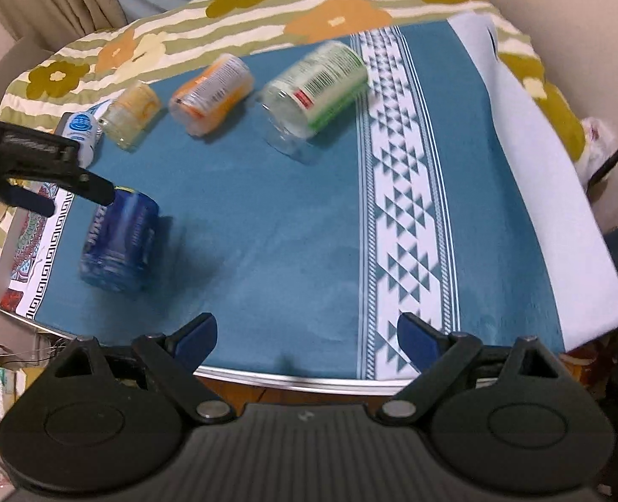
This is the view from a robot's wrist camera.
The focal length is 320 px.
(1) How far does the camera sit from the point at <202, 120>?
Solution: roughly 11.0 in
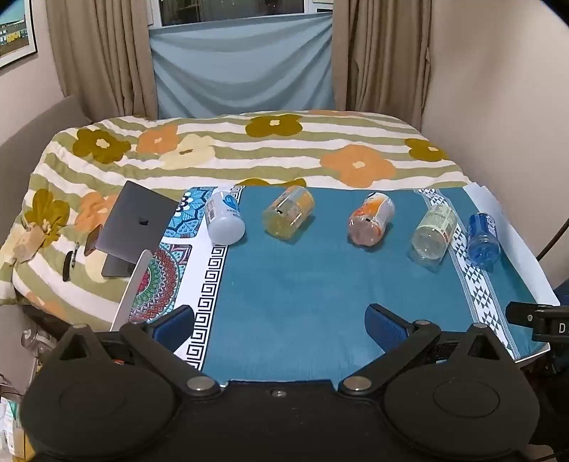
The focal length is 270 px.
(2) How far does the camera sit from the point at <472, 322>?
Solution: roughly 12.3 in
